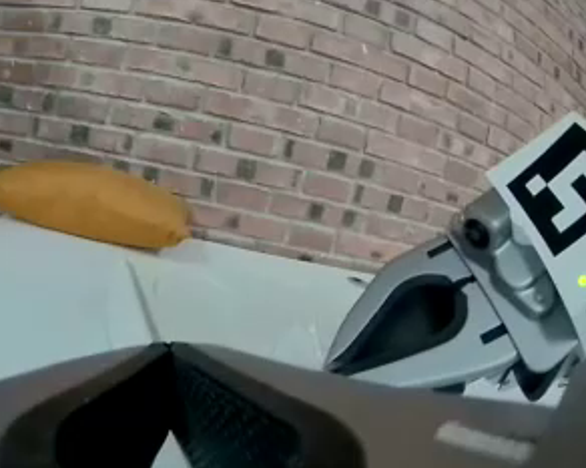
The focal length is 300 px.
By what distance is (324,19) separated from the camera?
0.582 m

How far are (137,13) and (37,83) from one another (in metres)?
0.263

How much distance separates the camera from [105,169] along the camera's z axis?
432 mm

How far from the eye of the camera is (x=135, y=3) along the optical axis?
442 mm

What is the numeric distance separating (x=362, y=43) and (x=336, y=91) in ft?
0.423

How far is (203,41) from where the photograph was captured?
20.28 inches

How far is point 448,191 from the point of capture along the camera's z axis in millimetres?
822

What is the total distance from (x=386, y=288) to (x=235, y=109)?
0.500 metres

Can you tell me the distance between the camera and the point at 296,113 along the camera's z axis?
0.625 metres

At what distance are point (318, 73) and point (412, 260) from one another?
53.5 cm

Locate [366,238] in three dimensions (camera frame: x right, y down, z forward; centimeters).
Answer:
(17.8, 1.1, 77.8)

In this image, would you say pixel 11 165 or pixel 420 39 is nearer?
pixel 11 165

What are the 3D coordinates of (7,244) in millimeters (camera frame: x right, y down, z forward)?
(-414, 28, 316)

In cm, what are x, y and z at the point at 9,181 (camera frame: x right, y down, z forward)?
(-44.5, -7.7, 33.6)

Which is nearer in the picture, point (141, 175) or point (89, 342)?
point (89, 342)

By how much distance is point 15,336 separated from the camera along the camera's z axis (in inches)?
8.03

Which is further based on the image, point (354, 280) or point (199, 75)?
point (354, 280)

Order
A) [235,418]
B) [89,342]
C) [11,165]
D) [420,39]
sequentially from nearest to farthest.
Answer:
[235,418]
[89,342]
[11,165]
[420,39]

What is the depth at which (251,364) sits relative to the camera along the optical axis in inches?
3.61

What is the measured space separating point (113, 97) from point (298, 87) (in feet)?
1.266

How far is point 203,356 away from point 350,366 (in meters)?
0.112

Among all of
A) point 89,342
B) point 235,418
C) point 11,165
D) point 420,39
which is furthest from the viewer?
point 420,39

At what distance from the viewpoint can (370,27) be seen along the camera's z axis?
0.621 meters
